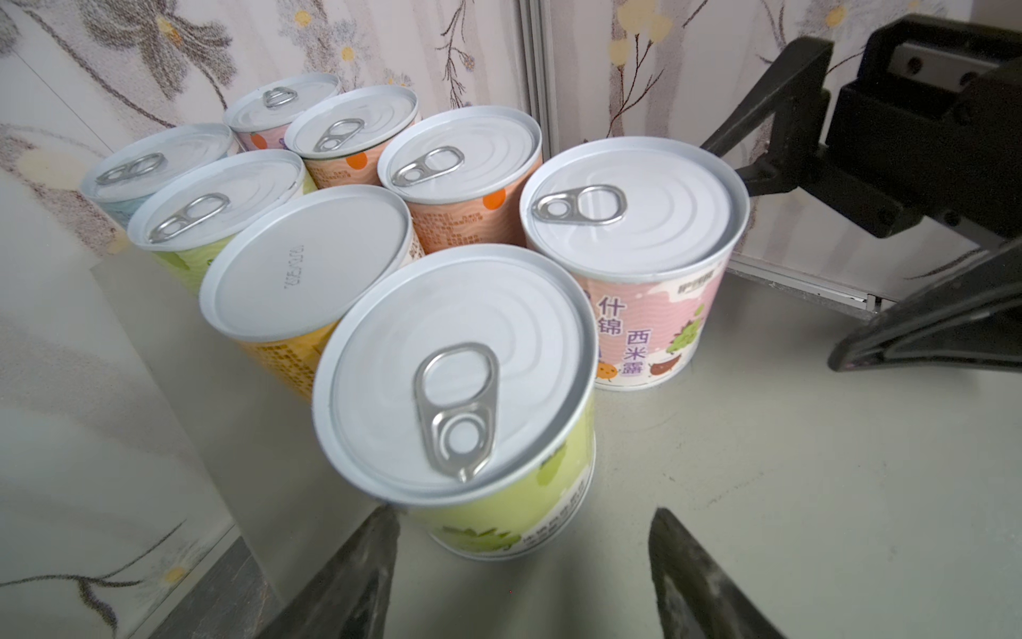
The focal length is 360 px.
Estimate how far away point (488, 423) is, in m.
0.08
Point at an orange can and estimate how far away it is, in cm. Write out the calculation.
Pixel: (459, 165)
Endpoints: (383, 185), (531, 173)
Apparent size = √((531 − 383)² + (185 − 173)²) = 148 px
Physical size ≈ 6.3 cm
Depth = focal length × physical size / apparent size = 360 × 6.3 / 148 = 15.3 cm
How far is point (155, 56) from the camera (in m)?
0.31
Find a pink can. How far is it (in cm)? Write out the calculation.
Pixel: (633, 209)
Endpoints: (580, 283), (749, 202)
Apparent size = √((749 − 580)² + (283 − 202)²) = 187 px
Physical size ≈ 6.1 cm
Depth = focal length × physical size / apparent size = 360 × 6.1 / 187 = 11.7 cm
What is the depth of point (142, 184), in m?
0.18
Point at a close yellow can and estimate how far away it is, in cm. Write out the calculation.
Pixel: (452, 391)
Endpoints: (313, 398), (592, 404)
Apparent size = √((592 − 313)² + (404 − 398)²) = 279 px
Physical size ≈ 6.9 cm
Depth = focal length × physical size / apparent size = 360 × 6.9 / 279 = 8.9 cm
